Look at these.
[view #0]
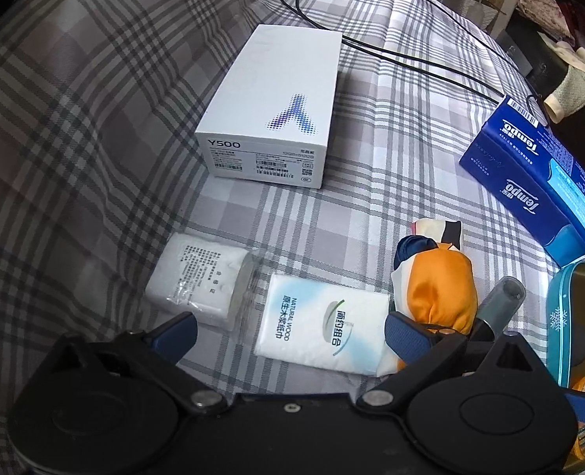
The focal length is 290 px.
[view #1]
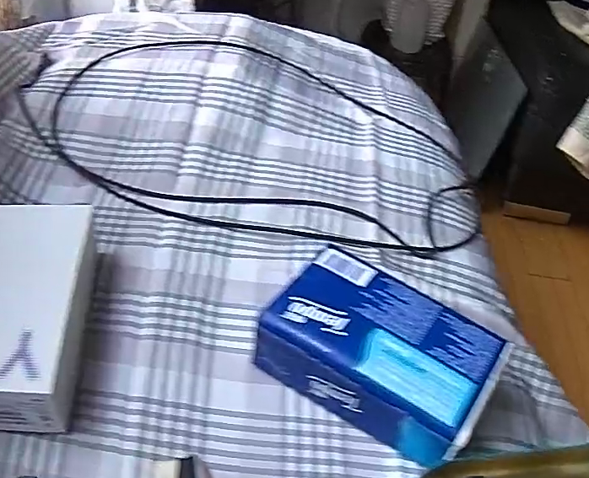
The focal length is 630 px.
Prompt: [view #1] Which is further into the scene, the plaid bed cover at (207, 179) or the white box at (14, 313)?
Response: The plaid bed cover

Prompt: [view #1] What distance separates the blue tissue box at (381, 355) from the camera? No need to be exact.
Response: Around 405 millimeters

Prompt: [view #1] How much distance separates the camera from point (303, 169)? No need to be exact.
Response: Around 629 millimeters

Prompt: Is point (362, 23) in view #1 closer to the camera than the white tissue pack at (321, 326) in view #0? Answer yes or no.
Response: No

